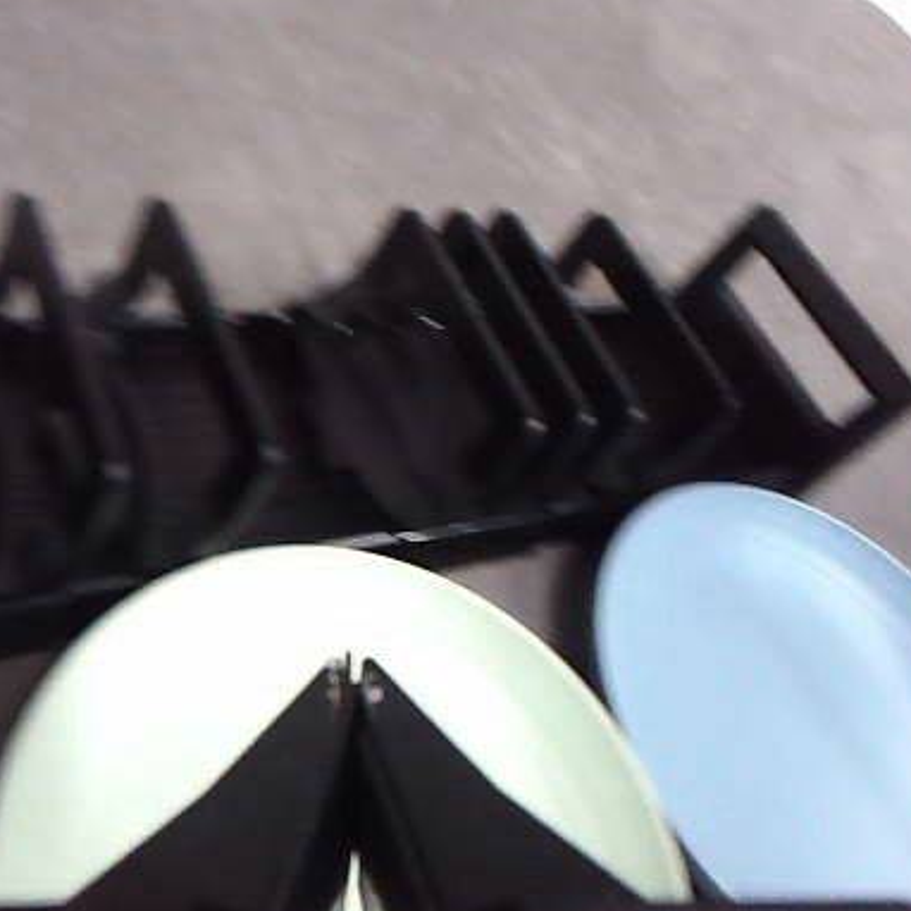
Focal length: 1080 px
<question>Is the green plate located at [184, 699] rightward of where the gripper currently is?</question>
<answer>nope</answer>
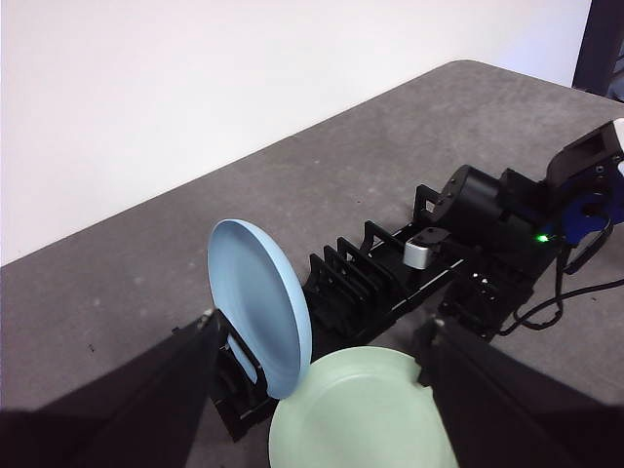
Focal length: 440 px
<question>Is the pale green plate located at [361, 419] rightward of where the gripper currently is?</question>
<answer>yep</answer>
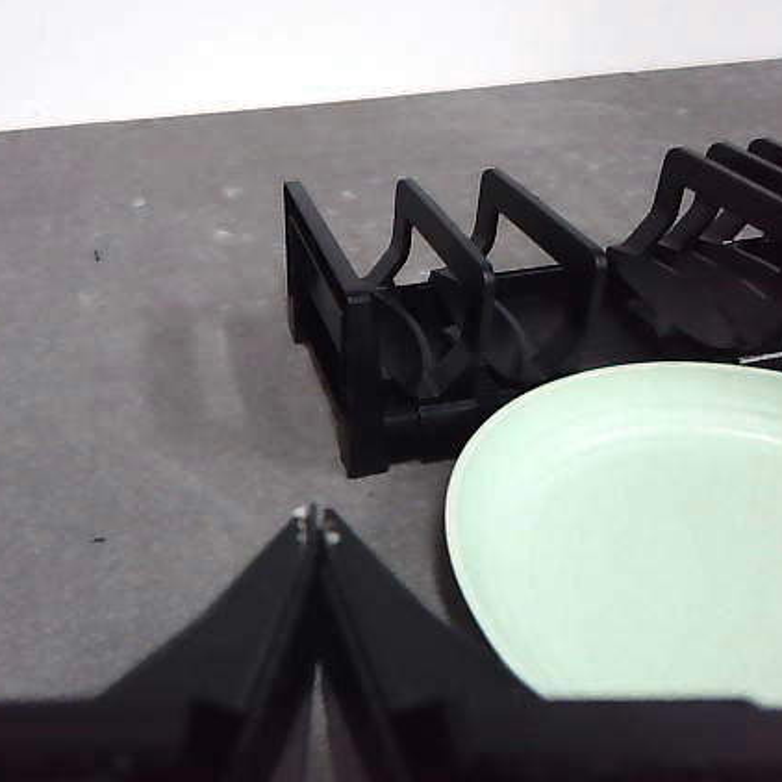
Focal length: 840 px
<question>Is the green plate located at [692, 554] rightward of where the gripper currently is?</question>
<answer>yep</answer>
